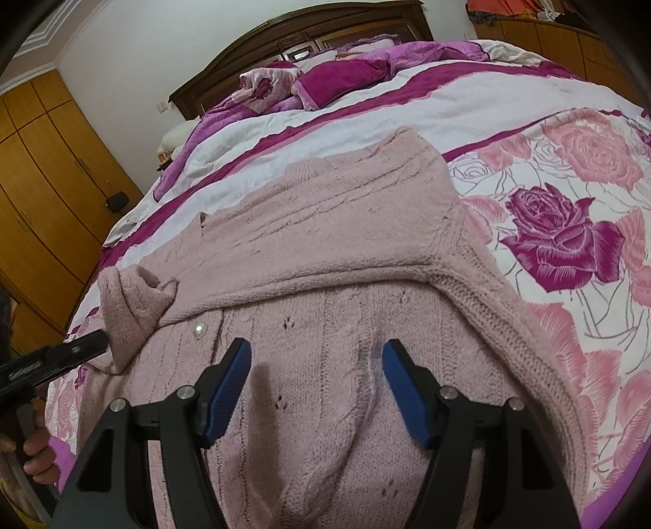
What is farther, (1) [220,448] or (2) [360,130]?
(2) [360,130]

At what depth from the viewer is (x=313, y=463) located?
0.09m

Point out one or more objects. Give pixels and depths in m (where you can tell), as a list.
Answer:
- pearl button (199, 328): 0.160 m
- quilt (570, 244)
- bunched sleeve (129, 309): 0.183 m

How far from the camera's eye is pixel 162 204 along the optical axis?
611 millimetres

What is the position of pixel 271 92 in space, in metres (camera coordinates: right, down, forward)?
(-0.132, -0.574, 0.609)

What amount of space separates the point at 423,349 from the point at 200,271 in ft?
0.69

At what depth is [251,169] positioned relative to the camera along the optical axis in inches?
14.32

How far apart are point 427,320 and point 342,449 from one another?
0.233ft

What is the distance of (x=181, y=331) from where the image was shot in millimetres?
178

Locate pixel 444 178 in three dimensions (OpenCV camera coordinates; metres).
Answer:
(0.092, -0.070, 0.150)

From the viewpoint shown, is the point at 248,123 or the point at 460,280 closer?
the point at 460,280

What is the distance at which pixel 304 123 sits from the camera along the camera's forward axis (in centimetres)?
47.6

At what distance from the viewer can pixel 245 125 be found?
1.860 ft

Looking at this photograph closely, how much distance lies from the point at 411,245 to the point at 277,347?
92mm

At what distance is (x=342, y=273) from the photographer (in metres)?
0.14

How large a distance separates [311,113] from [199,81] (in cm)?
160.6

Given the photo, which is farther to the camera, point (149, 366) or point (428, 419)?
point (149, 366)

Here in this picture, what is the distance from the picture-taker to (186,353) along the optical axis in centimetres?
15.6
